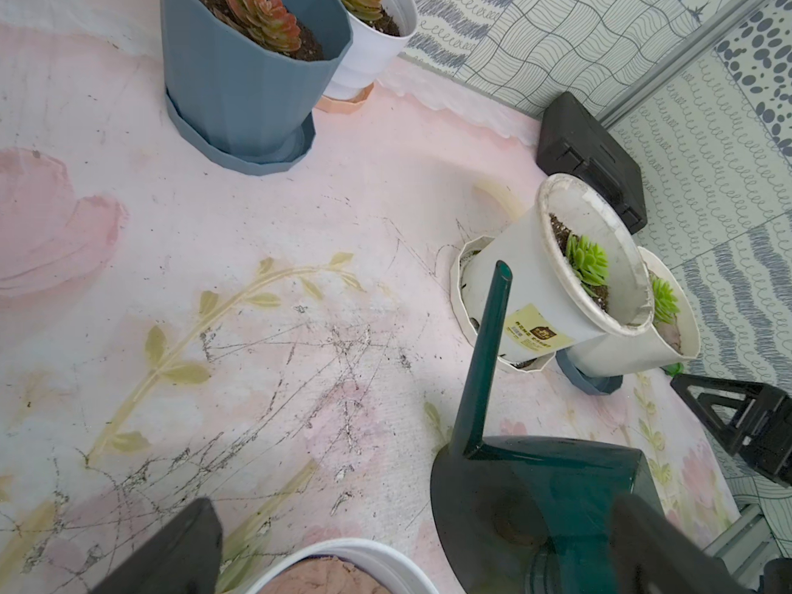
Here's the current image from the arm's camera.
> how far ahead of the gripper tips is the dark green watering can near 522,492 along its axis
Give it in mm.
144
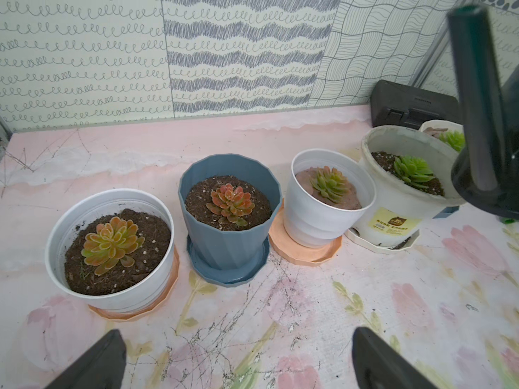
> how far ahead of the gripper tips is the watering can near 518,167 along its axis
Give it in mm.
110
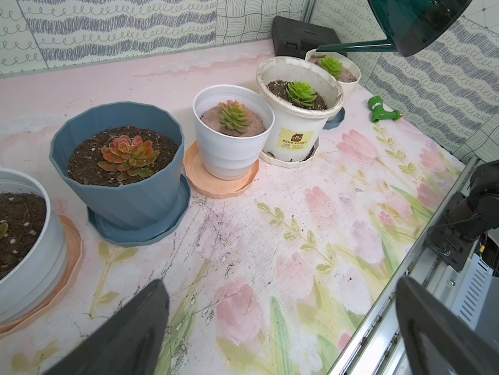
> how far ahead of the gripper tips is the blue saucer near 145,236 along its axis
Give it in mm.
192
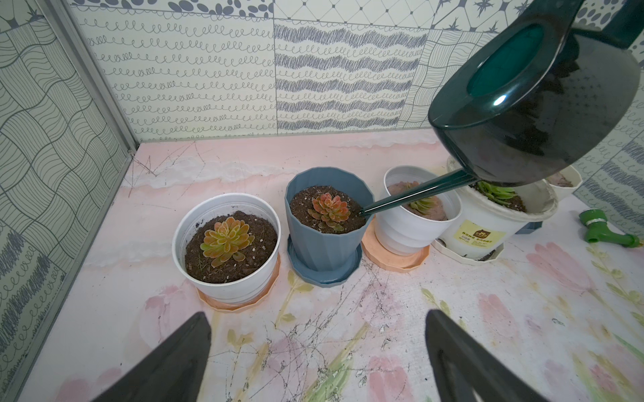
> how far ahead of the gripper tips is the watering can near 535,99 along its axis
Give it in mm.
144
